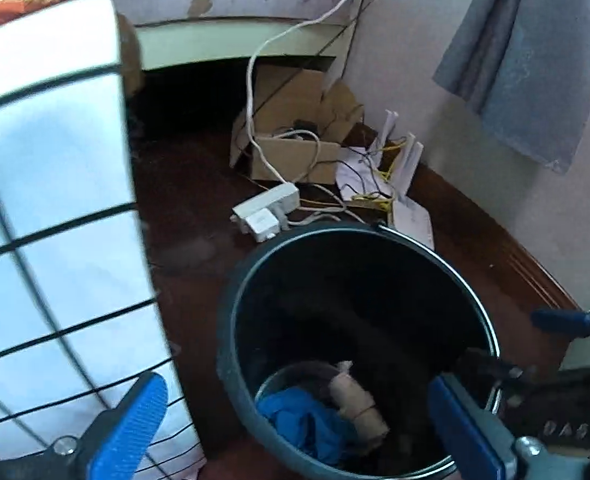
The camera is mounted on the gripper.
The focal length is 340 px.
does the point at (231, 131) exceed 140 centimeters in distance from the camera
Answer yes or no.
no
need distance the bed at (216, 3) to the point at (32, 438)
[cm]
Roughly 73.3 centimeters in a straight line.
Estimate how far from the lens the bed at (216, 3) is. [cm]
I'd say 54.7 centimeters.
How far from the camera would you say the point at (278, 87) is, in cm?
I'd estimate 85.4 centimeters.
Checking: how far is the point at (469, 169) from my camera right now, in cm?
Roughly 72.4 centimeters from the viewpoint.
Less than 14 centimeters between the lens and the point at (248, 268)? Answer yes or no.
no
